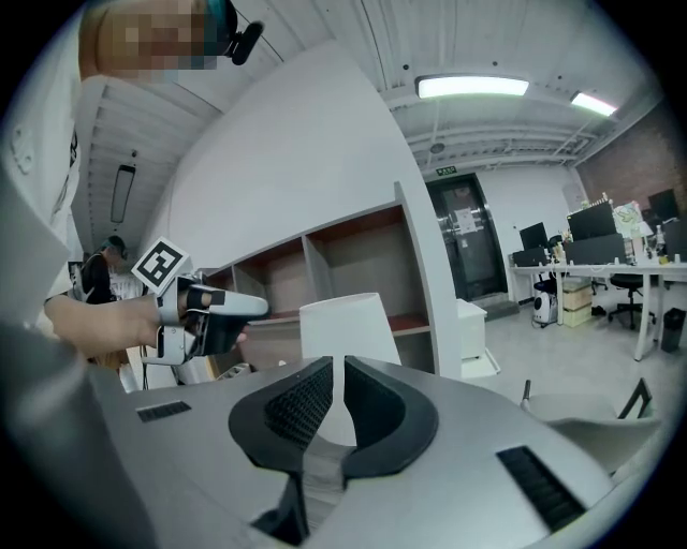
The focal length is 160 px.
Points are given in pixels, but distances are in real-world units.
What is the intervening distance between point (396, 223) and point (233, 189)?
2.711 ft

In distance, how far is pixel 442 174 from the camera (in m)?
2.136

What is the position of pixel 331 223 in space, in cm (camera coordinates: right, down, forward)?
(-3.0, -11.8, 38.2)

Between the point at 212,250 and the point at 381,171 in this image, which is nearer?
the point at 381,171

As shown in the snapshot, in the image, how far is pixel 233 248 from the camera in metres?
0.685

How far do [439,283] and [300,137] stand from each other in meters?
0.778

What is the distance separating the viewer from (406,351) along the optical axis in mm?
448

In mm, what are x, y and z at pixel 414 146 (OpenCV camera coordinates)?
(1037, -1837, 1894)

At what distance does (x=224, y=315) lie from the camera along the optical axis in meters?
0.169

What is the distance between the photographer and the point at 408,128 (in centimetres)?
160.7

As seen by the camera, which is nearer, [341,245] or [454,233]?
[341,245]

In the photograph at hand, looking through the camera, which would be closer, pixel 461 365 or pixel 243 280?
pixel 461 365

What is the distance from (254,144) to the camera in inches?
26.04

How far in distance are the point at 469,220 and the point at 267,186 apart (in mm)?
3385

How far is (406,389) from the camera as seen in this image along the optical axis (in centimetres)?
6.1

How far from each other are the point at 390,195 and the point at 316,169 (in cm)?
29.6

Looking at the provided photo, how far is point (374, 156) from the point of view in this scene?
47.2cm

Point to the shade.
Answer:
(345, 321)
